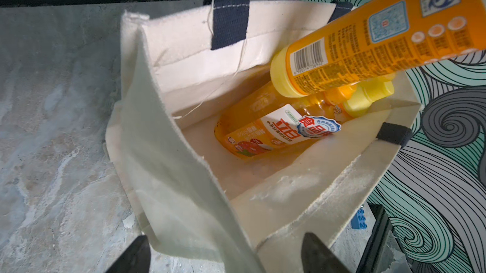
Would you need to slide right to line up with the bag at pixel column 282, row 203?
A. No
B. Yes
B.
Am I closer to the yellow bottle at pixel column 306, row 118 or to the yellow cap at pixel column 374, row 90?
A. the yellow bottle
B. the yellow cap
A.
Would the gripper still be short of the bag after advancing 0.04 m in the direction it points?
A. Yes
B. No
A.
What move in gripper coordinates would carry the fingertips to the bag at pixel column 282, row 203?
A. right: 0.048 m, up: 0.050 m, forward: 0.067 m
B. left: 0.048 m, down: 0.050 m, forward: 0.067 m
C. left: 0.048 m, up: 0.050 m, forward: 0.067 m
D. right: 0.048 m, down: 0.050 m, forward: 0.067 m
D.
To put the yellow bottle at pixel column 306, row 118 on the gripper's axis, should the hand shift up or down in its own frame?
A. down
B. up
A.
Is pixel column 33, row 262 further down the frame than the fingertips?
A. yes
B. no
A.
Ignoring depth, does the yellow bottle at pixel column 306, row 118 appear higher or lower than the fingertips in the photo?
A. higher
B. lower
A.
